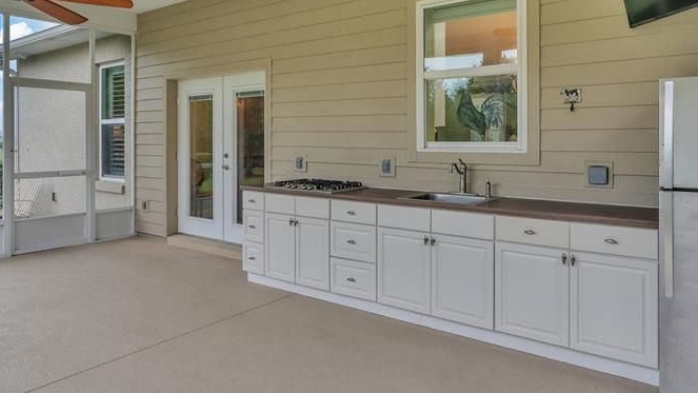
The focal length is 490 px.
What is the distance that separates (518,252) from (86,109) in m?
5.54

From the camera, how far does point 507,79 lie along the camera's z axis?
3553mm

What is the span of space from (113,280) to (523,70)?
157 inches

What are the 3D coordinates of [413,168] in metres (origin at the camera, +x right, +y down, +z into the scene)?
(0.54, -0.25, 4.05)

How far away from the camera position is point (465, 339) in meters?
3.25

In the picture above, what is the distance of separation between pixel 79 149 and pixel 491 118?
504 centimetres

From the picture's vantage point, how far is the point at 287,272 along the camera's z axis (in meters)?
4.23

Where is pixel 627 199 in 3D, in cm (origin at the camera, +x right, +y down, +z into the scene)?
(177, 1, 308)

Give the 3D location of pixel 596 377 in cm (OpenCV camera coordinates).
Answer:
(137, 99, 276)

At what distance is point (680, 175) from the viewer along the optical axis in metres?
2.32

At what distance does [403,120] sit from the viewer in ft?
13.3

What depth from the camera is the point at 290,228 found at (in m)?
4.18

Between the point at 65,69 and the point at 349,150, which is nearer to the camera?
the point at 349,150

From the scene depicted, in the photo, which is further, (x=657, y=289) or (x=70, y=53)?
(x=70, y=53)

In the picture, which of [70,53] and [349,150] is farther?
[70,53]

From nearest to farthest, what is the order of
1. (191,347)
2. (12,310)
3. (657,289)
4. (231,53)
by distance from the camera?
1. (657,289)
2. (191,347)
3. (12,310)
4. (231,53)

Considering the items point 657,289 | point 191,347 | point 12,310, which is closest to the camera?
point 657,289

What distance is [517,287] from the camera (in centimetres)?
301

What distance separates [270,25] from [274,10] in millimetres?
165

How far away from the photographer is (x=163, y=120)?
20.2 ft

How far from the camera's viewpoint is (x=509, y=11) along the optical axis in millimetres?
3490

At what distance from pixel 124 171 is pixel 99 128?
0.65 metres

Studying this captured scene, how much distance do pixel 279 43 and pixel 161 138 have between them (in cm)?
227
